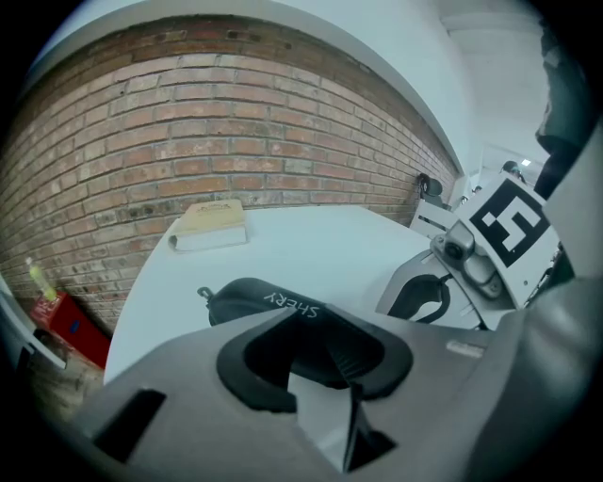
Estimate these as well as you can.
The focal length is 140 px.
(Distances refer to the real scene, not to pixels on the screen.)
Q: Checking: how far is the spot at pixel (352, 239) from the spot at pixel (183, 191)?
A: 535 mm
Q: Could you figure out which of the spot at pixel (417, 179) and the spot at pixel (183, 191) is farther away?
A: The spot at pixel (417, 179)
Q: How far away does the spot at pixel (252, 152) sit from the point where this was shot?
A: 411 mm
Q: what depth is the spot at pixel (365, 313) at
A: 89 mm
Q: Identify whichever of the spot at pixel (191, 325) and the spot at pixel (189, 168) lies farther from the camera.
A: The spot at pixel (189, 168)
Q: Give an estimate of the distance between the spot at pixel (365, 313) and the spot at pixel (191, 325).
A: 189 mm
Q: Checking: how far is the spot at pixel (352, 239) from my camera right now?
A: 364 mm
